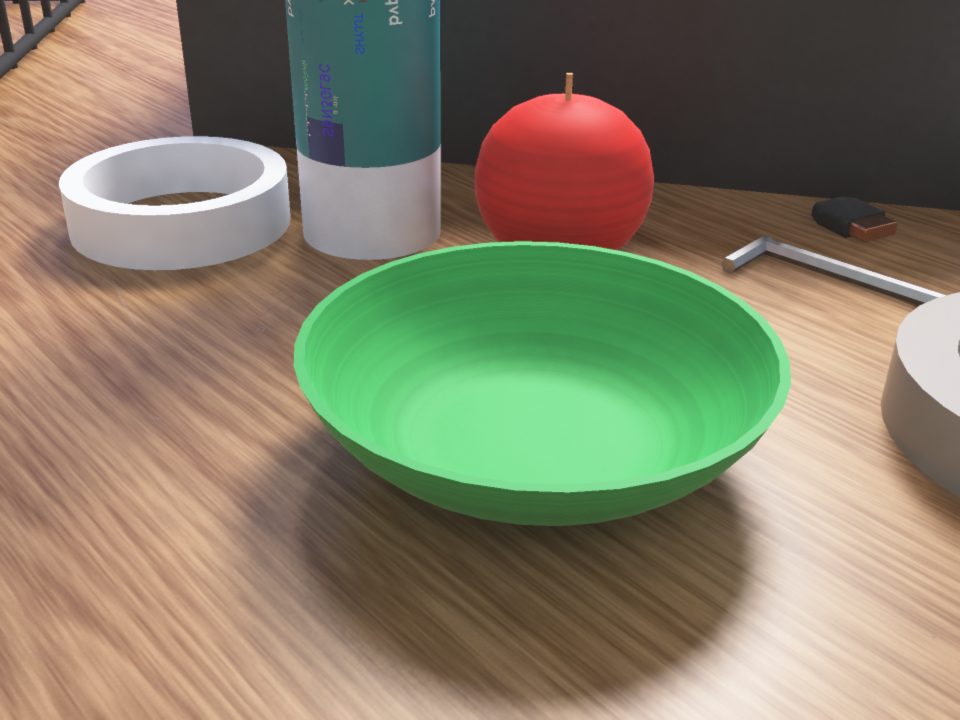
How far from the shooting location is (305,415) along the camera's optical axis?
0.338 m

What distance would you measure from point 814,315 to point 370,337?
0.571ft

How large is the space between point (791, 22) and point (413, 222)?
0.193 meters

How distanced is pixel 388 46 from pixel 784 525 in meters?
0.227

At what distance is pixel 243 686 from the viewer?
242mm

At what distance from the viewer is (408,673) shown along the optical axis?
24.6 cm

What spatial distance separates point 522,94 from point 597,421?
0.236 metres

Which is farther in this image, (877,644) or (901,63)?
(901,63)

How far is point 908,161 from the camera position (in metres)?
0.488

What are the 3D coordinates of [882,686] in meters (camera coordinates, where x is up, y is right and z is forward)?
(-0.075, 0.093, 0.244)

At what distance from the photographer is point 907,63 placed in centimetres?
46.7

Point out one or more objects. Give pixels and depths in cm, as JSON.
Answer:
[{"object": "plug", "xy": [853, 219], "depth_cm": 46.0}, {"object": "hex key", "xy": [828, 269], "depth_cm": 42.9}]

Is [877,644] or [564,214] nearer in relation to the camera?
[877,644]

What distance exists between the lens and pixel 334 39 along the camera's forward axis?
394 mm

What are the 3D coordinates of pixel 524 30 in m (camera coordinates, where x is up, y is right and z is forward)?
(0.155, 0.021, 0.497)

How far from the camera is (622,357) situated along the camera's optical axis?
352 millimetres

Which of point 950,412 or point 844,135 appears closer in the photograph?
point 950,412

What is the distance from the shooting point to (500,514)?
0.852 ft
